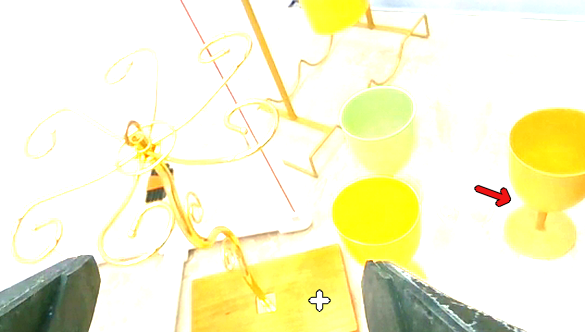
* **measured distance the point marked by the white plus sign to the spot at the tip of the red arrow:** 27.0 centimetres
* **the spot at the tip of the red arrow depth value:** 61.0 centimetres
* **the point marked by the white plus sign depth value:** 57.0 centimetres
